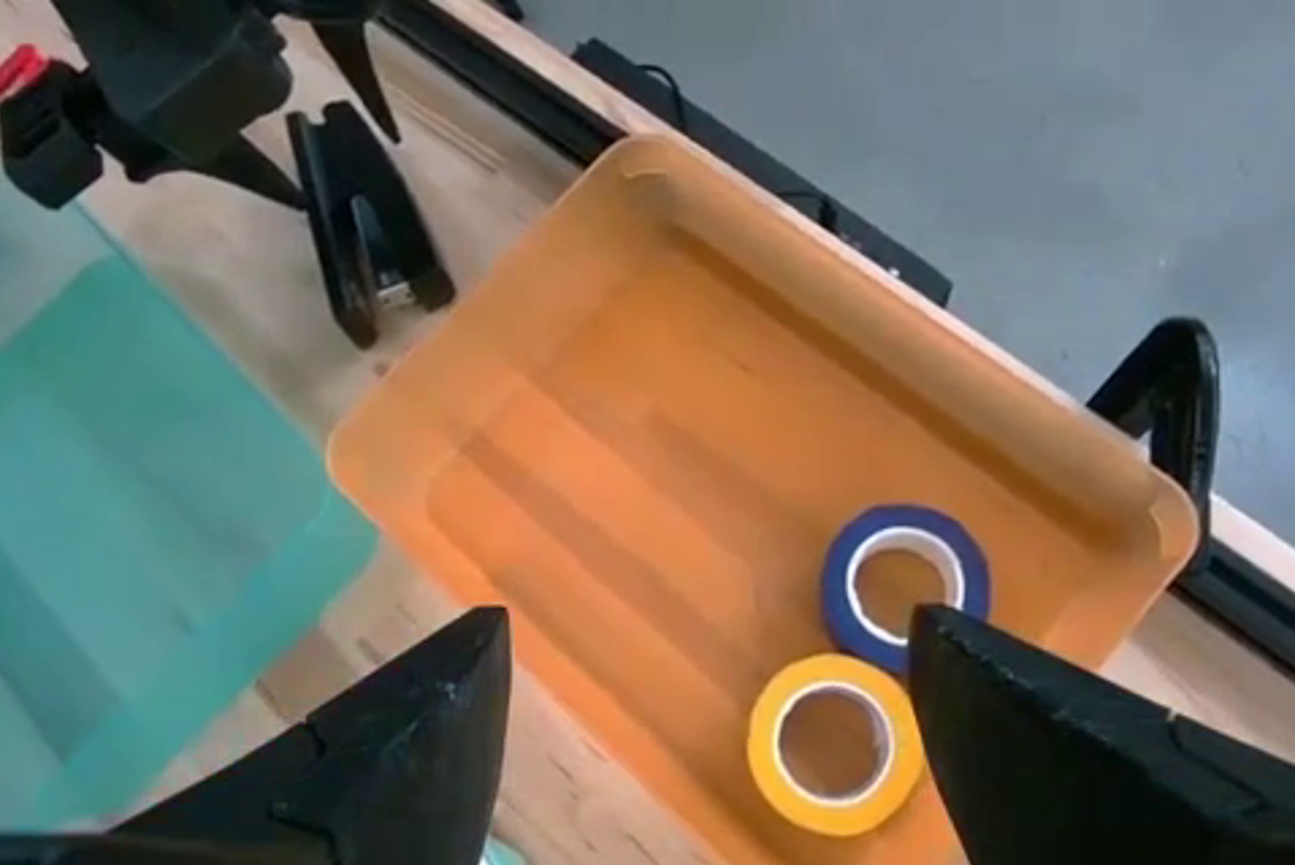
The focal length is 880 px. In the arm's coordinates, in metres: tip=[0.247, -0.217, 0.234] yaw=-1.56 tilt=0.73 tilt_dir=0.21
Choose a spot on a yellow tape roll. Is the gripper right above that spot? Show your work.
Yellow tape roll: at (833, 738)
Spot straight below the gripper: (777, 752)
Offset right in the picture ≈ 0.020 m
Offset up in the picture ≈ 0.006 m
Picture right, in the arm's axes = (cos(yaw), sin(yaw)) = (cos(-1.56), sin(-1.56)) = (0.011, -1.000)
Picture up, in the arm's axes = (-sin(yaw), cos(yaw)) = (1.000, 0.011)
Move = offset right × picture right + offset up × picture up = 0.020 × (0.011, -1.000) + 0.006 × (1.000, 0.011) = (0.006, -0.020) m
New position = tip + move = (0.247, -0.217) + (0.006, -0.020) = (0.253, -0.237) m
Length of the move = √(0.006² + (-0.020)²) = 0.021 m
Lined up (within 0.02 m)? 0.021 ≥ 0.02, so no
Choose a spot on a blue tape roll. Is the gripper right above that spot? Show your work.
Blue tape roll: at (900, 576)
Spot straight below the gripper: (777, 752)
Offset right in the picture ≈ 0.051 m
Offset up in the picture ≈ 0.067 m
Picture right, in the arm's axes = (cos(yaw), sin(yaw)) = (cos(-1.56), sin(-1.56)) = (0.011, -1.000)
Picture up, in the arm's axes = (-sin(yaw), cos(yaw)) = (1.000, 0.011)
Move = offset right × picture right + offset up × picture up = 0.051 × (0.011, -1.000) + 0.067 × (1.000, 0.011) = (0.068, -0.050) m
New position = tip + move = (0.247, -0.217) + (0.068, -0.050) = (0.315, -0.267) m
Length of the move = √(0.068² + (-0.050)²) = 0.084 m
Lined up (within 0.02 m)? 0.084 ≥ 0.02, so no
